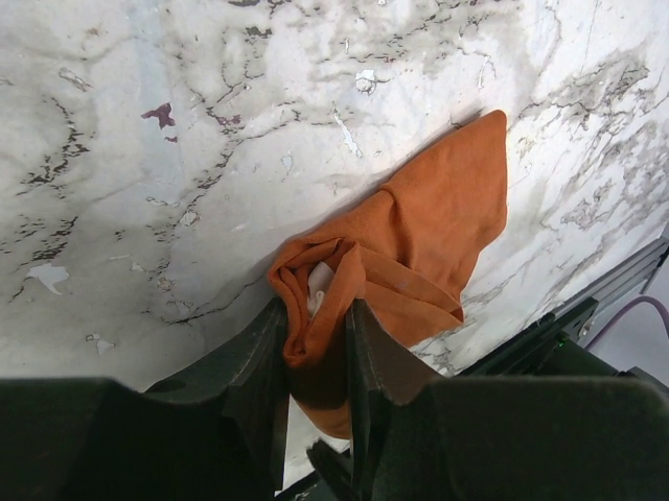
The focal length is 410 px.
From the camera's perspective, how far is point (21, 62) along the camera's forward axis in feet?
0.250

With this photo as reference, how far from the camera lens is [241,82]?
103 mm

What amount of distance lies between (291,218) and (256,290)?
28mm

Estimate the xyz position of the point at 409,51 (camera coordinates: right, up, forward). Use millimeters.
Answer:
(23, 65, 130)

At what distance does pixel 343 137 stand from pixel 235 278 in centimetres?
5.7

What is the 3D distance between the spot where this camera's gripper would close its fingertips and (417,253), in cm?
4.8

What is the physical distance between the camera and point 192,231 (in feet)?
0.378

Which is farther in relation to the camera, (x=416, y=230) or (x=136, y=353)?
(x=416, y=230)

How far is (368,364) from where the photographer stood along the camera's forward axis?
0.277ft

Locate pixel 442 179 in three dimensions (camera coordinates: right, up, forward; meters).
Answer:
(0.041, 0.030, 0.162)

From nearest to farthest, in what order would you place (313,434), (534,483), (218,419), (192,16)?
1. (534,483)
2. (218,419)
3. (192,16)
4. (313,434)

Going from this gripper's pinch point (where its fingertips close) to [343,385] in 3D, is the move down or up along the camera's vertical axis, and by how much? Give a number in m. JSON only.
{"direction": "down", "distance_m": 0.025}

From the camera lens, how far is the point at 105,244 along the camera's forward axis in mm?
102

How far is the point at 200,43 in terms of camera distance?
0.305 ft

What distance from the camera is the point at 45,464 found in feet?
0.097

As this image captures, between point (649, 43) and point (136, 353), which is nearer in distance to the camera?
point (136, 353)

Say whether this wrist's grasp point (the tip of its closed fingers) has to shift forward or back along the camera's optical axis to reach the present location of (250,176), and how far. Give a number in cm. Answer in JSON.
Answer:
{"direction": "back", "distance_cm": 3.1}

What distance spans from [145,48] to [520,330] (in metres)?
0.348

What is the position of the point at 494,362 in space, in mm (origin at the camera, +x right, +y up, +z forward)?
(131, -90, 341)

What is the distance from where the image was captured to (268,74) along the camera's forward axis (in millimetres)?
106

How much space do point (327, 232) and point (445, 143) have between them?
6.0 cm

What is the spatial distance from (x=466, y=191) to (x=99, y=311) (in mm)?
144

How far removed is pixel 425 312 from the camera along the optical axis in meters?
0.175

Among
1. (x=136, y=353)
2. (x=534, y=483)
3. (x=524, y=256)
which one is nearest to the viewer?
(x=534, y=483)

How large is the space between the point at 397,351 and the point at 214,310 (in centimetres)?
6.9

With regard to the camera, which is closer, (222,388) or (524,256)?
(222,388)

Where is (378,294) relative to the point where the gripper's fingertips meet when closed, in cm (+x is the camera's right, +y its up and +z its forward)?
(2.3, 0.4, 1.0)
